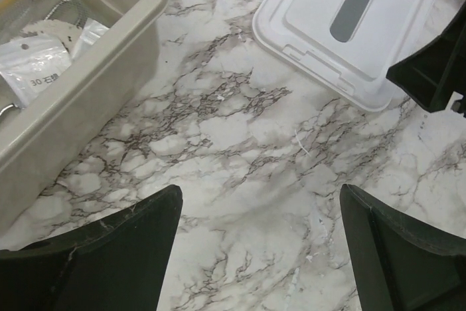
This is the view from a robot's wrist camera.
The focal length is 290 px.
Prompt: Project the fingertip-to-beige bin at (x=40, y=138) vector onto the approach axis: how long is it?
Response: About 5 cm

Prompt: lateral delta fingertips to the packet at (x=94, y=30)
Response: Left: 18 cm

Prompt: Would the gripper still be short of the packet at (x=94, y=30) after advancing 10 cm in the direction it points?
Response: Yes

Prompt: Is the beige bin leftward or rightward of the gripper?
Response: Left

